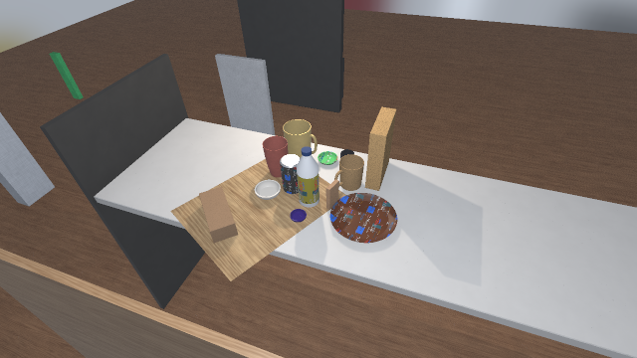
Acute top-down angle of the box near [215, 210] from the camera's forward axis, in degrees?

23 degrees

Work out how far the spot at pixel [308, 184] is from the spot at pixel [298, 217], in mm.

110 mm

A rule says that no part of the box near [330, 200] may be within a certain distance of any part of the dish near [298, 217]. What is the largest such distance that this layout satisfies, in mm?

69 mm

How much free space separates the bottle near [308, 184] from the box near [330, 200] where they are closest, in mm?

34 mm

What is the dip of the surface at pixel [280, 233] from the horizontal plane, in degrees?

0 degrees

